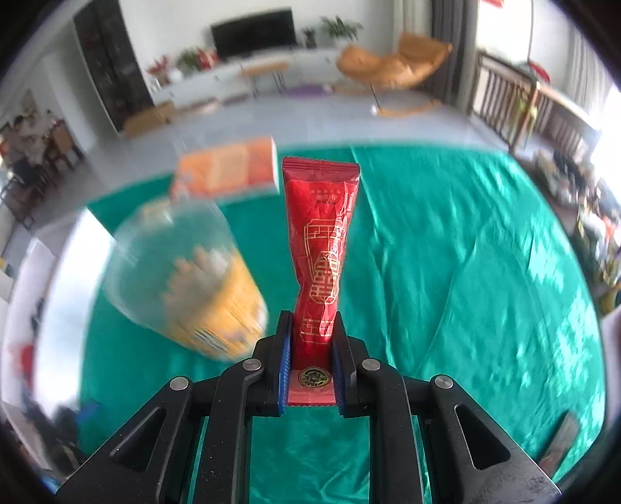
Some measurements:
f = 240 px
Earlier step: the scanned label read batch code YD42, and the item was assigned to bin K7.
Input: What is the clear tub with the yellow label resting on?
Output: It is on the green-covered table.
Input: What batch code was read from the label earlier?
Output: YD42
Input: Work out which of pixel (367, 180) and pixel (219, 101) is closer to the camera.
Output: Pixel (367, 180)
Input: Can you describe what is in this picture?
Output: A black gripper holds a narrow red packet above a table with a green cover, with a clear tub and an orange box on it and a living room with a television behind.
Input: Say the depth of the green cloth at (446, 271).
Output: 279 mm
